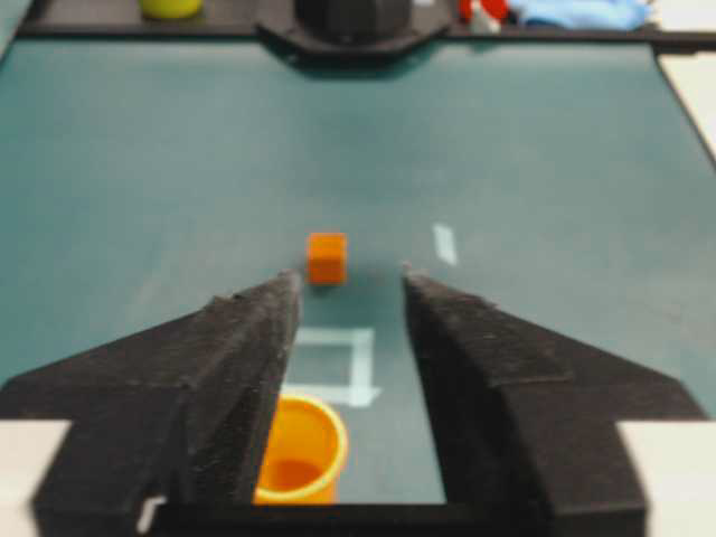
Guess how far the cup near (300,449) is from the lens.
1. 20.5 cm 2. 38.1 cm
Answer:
2. 38.1 cm
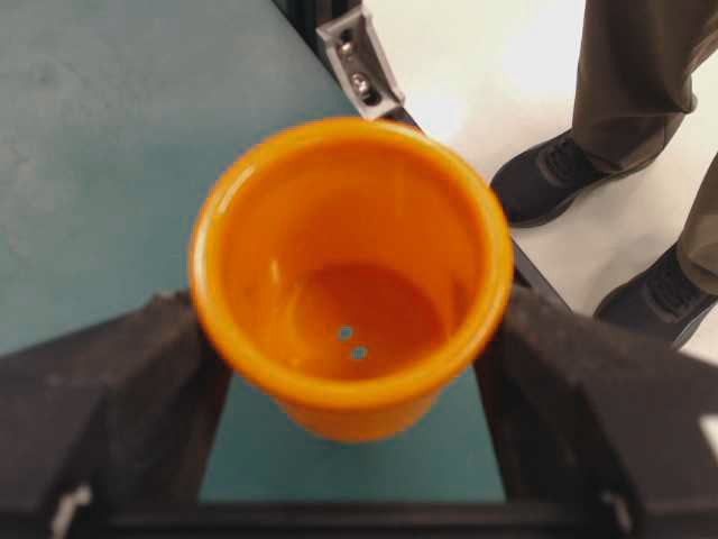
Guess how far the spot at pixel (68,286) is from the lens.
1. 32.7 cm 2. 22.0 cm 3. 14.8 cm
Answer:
2. 22.0 cm
